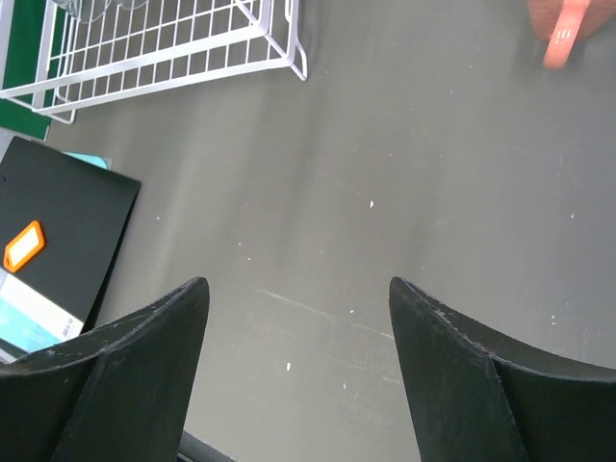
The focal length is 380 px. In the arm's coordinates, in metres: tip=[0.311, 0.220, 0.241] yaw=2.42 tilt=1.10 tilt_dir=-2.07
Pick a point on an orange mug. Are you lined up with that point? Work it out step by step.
Orange mug: at (561, 21)
Where the gripper would land, going straight down: (397, 296)
Offset right in the image ≈ 0.133 m
Offset up in the image ≈ 0.179 m
Image right, in the arm's axes = (cos(yaw), sin(yaw)) = (cos(2.42), sin(2.42)) = (-0.751, 0.661)
Image up, in the arm's axes = (-sin(yaw), cos(yaw)) = (-0.661, -0.751)
Move = offset right × image right + offset up × image up = 0.133 × (-0.751, 0.661) + 0.179 × (-0.661, -0.751) = (-0.218, -0.047) m
Goal = tip + move = (0.311, 0.220) + (-0.218, -0.047) = (0.093, 0.173) m
Length of the move = √((-0.218)² + (-0.047)²) = 0.223 m
Lined up (within 0.02 m)? 0.223 ≥ 0.02, so no
